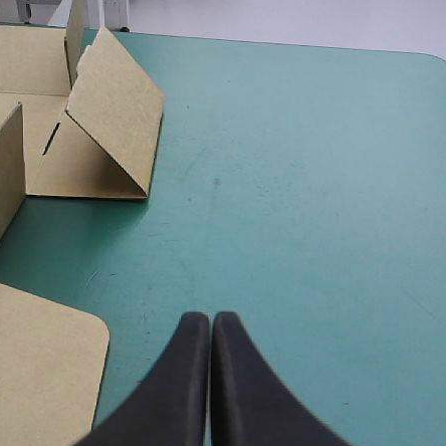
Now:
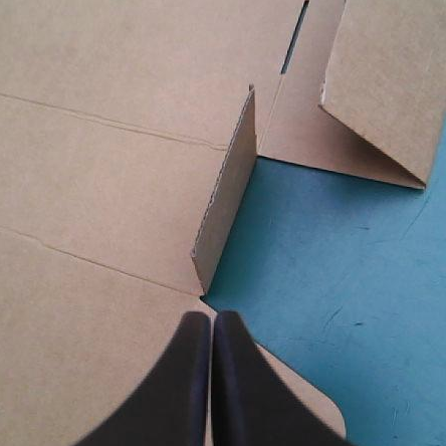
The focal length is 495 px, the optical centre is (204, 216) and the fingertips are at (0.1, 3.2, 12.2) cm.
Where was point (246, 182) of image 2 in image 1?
[17, 204]
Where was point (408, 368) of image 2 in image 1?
[150, 291]
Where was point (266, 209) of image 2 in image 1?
[34, 224]
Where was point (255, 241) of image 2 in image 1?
[26, 242]
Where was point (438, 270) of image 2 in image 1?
[162, 238]
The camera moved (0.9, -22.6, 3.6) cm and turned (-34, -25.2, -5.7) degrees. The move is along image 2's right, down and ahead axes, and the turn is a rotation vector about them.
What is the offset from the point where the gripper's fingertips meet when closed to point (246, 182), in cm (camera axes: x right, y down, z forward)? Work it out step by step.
Same point in image 1: (17, 204)
Lens distortion: small
Without the rotation = (17, 204) rotated by (34, 25.2, 5.7) degrees = (253, -138)
Parallax in y = -138 - 182 = -320 px
Pixels from centre = -138 - 216 = -354 px
Depth = (focal length · move down - pixels from centre · move ahead) / parallax = (495 · (-22.6) - (-354) · 3.6) / (-320) = (-11187 - (-1274.4)) / (-320) = -9912.6 / (-320) = 31.0 cm
Right of the camera = (x - centre x) · depth / focal length = (246 - 204) · 31.0 / 495 = 2.6 cm
Down from the camera = (y - centre y) · depth / focal length = (182 - 216) · 31.0 / 495 = -2.1 cm
Offset = (right, down, depth) - fingertips = (2.6, -2.1, 31.0) - (0.1, 3.2, 12.2) = (2.5, -5.3, 18.8) cm
Would closing now pinch that exact spot? no
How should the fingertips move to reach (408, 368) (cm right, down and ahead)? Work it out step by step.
Same point in image 1: (150, 291)
Lens distortion: small
Without the rotation = (150, 291) rotated by (34, 25.2, 5.7) degrees = (396, -23)
Parallax in y = -23 - 368 = -391 px
Pixels from centre = -23 - 216 = -239 px
Depth = (focal length · move down - pixels from centre · move ahead) / parallax = (495 · (-22.6) - (-239) · 3.6) / (-391) = (-11187 - (-860.4)) / (-391) = -10326.6 / (-391) = 26.4 cm
Right of the camera ≈ 10.7 cm
Down from the camera ≈ 8.0 cm
Offset = (right, down, depth) - fingertips = (10.7, 8.0, 26.4) - (0.1, 3.2, 12.2) = (10.6, 4.8, 14.2) cm
Would closing now pinch that exact spot? no
